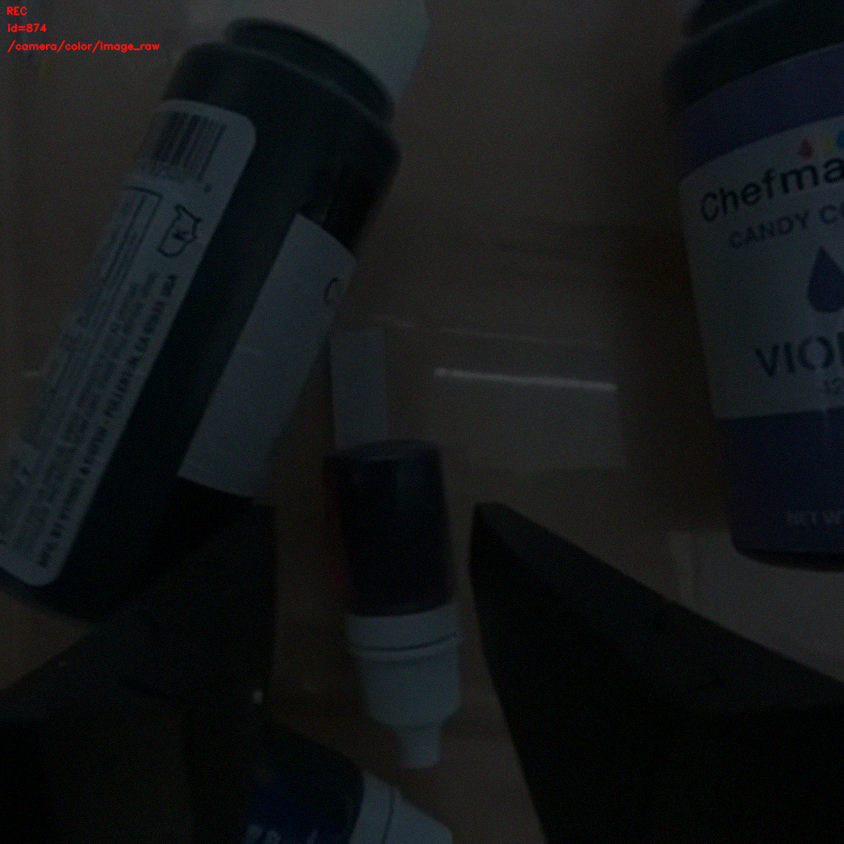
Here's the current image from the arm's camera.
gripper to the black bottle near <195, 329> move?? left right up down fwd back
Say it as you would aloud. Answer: left by two centimetres, up by three centimetres, back by one centimetre
